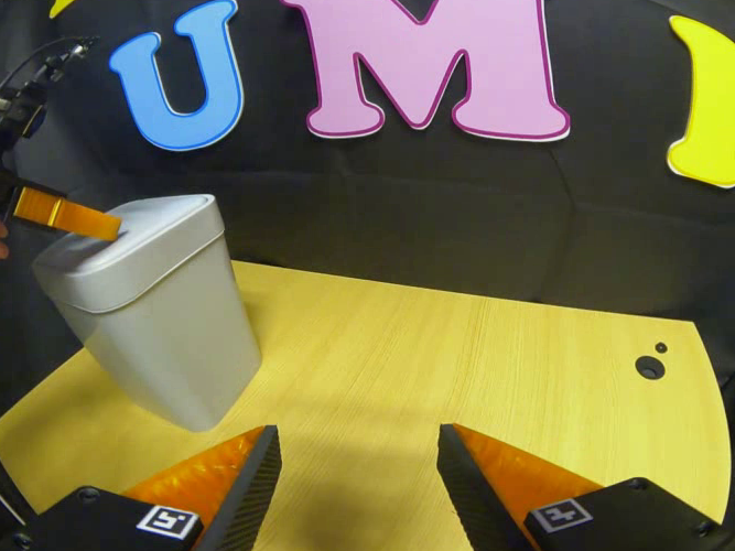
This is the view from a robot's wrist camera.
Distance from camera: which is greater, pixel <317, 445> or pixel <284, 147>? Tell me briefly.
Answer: Pixel <284, 147>, I'd say.
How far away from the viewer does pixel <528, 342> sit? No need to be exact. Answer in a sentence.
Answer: It's about 50 centimeters away.
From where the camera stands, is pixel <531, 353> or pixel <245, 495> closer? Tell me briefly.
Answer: Should be pixel <245, 495>.
